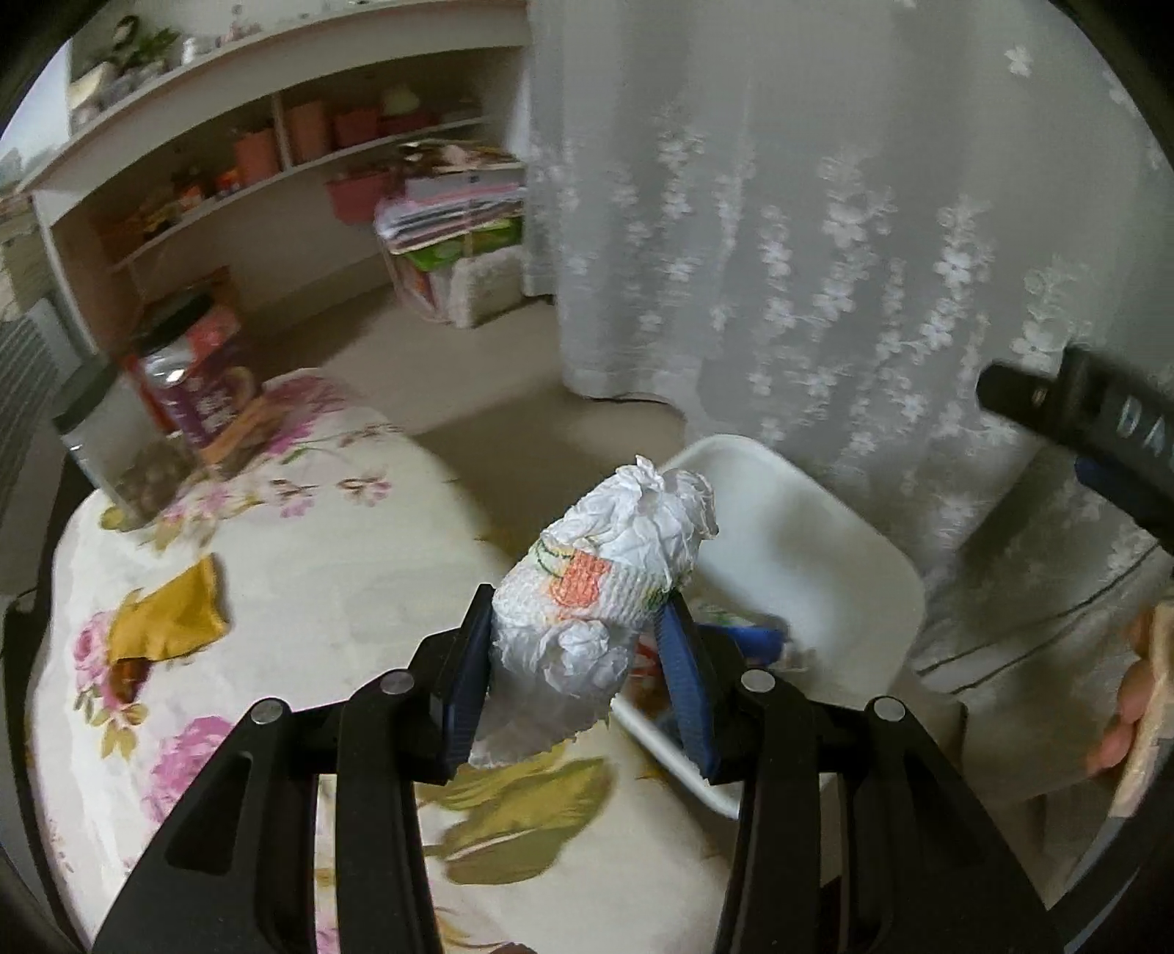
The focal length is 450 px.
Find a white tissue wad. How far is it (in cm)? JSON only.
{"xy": [572, 610], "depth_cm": 9.5}
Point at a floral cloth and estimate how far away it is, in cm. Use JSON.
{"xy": [348, 548], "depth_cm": 28.7}
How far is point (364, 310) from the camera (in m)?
1.035
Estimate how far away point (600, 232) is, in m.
0.511
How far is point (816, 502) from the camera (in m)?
0.313
